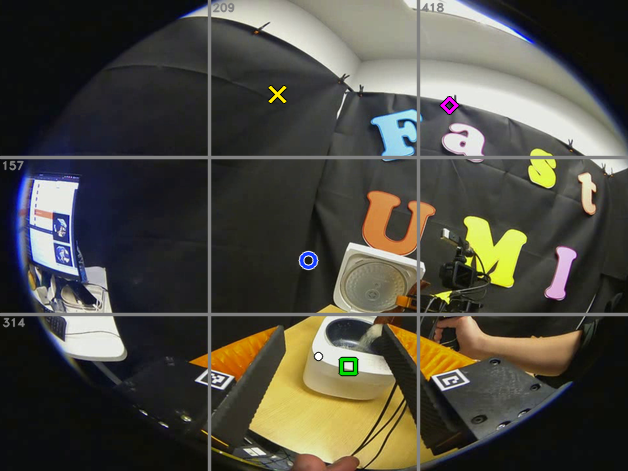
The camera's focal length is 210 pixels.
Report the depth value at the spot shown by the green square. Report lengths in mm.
Roughly 280 mm.

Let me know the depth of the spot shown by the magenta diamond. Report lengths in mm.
About 691 mm from the camera.

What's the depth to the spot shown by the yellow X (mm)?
Close to 663 mm.

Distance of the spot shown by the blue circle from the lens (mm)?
Roughly 1001 mm from the viewpoint.

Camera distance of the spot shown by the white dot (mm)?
About 306 mm from the camera.

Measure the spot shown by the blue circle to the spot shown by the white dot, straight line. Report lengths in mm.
Roughly 703 mm.

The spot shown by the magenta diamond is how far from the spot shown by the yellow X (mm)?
My estimate is 829 mm.

